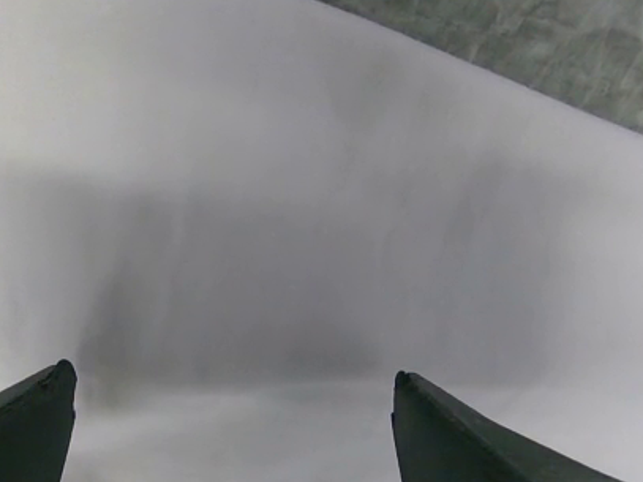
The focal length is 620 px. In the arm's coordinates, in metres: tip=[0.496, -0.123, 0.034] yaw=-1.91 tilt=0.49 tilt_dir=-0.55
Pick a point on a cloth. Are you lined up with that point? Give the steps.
Cloth: at (176, 177)
Going straight down, the gripper lands at: (227, 348)
Gap right in the picture ≈ -0.011 m
Gap up in the picture ≈ 0.047 m
Picture right, in the arm's axes = (cos(yaw), sin(yaw)) = (cos(-1.91), sin(-1.91)) = (-0.333, -0.943)
Picture up, in the arm's axes = (-sin(yaw), cos(yaw)) = (0.943, -0.333)
Move = gap right × picture right + gap up × picture up = -0.011 × (-0.333, -0.943) + 0.047 × (0.943, -0.333) = (0.048, -0.005) m
Target = tip + move = (0.496, -0.123) + (0.048, -0.005) = (0.544, -0.128) m
Length of the move = √(0.048² + (-0.005)²) = 0.048 m
Lined up (within 0.02 m)? 0.048 ≥ 0.02, so no
